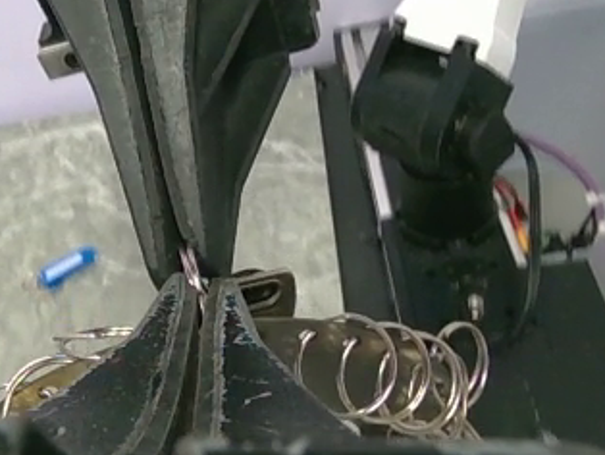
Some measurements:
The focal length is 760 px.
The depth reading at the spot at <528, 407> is 437mm.
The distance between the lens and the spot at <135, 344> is 106mm.
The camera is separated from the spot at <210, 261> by 146mm.
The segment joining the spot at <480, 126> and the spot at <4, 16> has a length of 502mm.
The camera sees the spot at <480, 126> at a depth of 428mm.
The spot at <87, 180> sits 652mm from the camera.
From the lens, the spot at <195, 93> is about 147mm away.
